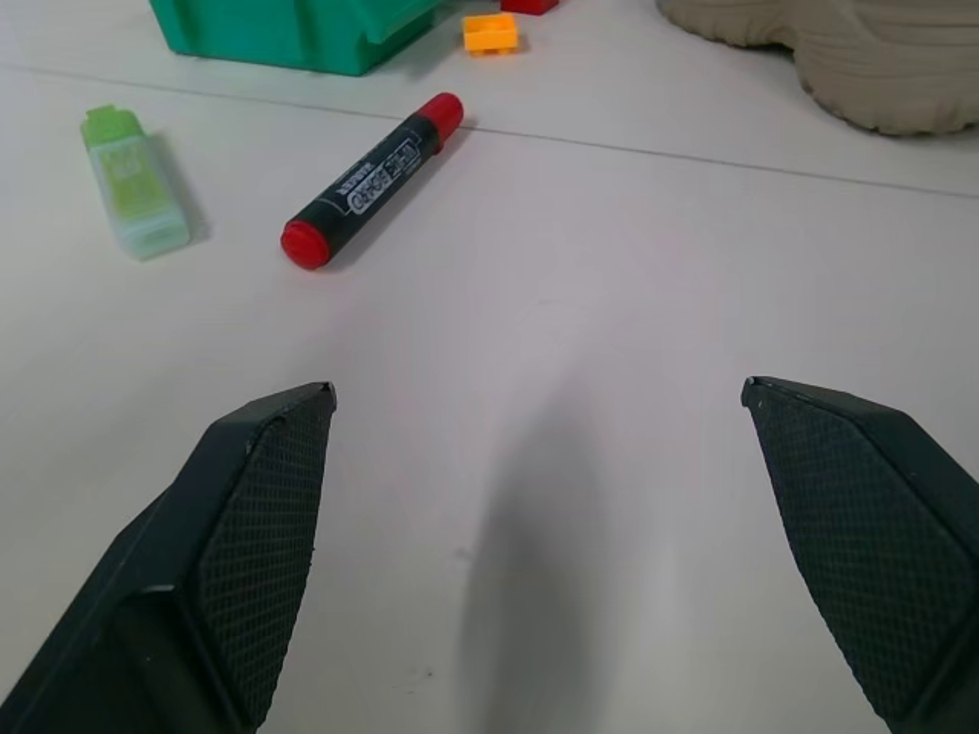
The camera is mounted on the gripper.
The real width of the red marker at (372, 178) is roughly 2 cm.
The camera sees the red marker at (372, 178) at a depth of 24 cm.
